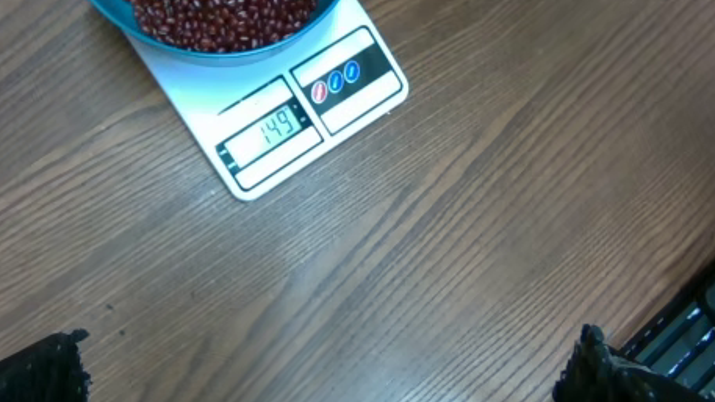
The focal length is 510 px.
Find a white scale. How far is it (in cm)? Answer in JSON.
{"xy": [271, 111], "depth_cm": 35.6}
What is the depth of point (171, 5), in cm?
31.9
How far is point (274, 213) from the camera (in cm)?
36.7
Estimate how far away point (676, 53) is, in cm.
44.2
